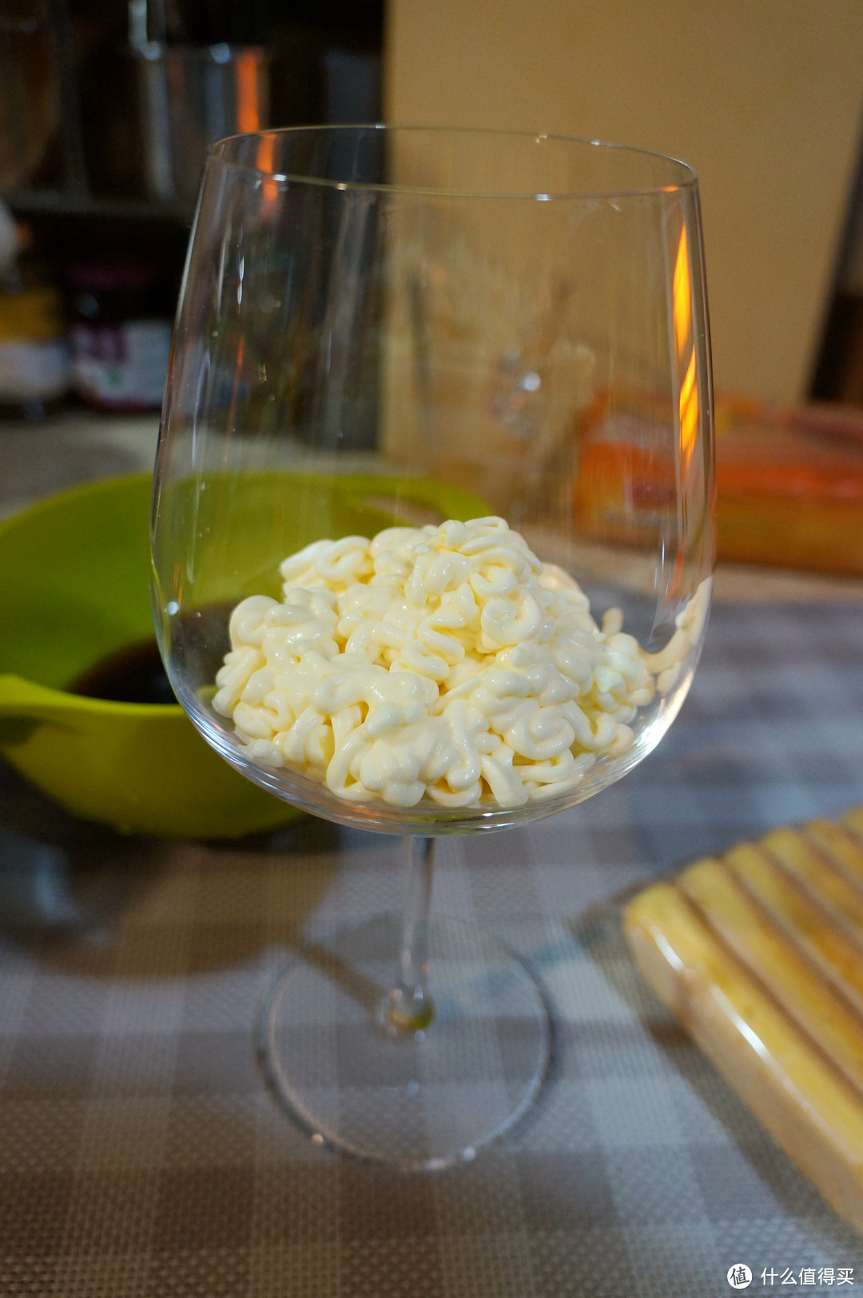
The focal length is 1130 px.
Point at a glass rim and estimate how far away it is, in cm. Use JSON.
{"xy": [453, 192], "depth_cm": 18.5}
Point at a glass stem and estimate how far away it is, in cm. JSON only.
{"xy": [413, 944], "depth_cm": 23.6}
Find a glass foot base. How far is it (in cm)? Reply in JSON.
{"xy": [407, 1065], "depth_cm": 23.5}
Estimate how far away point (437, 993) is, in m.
0.25
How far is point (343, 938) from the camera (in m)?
0.26
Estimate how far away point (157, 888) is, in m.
0.26
